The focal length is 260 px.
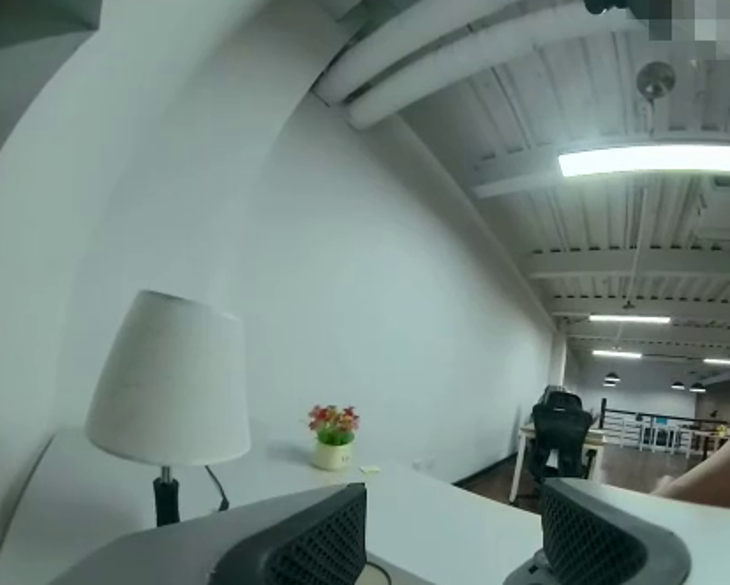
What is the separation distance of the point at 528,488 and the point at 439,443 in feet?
3.99

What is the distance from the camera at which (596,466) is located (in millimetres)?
1315

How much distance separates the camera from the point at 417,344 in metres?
1.75

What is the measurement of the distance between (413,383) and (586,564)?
1.76m

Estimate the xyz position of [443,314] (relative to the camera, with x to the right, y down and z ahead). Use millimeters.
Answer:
(583, 158, 1942)

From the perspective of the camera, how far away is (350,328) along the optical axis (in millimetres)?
1428

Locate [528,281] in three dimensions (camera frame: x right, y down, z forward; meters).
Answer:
(2.128, -0.221, 3.114)

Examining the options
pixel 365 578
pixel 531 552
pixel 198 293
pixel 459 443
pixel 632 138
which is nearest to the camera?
pixel 365 578

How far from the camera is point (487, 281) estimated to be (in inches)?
95.15

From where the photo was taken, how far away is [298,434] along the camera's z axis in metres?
1.18

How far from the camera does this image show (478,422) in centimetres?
222.9

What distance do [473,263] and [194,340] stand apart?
7.593 feet

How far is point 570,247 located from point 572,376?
8.558ft

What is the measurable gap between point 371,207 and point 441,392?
1.41 metres

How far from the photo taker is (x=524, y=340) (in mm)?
3041

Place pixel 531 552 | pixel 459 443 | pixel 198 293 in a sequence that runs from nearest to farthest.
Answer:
pixel 531 552 → pixel 198 293 → pixel 459 443

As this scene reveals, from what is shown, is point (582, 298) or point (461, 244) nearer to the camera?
point (461, 244)

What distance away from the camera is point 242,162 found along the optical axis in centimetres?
94.4

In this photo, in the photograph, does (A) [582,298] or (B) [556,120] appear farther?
(A) [582,298]

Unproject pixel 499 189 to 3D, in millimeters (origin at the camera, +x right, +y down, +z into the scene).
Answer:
(1060, -903, 1999)

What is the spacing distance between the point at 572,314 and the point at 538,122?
339.2cm

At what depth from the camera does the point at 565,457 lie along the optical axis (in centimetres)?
140.7

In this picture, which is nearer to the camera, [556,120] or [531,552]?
[531,552]
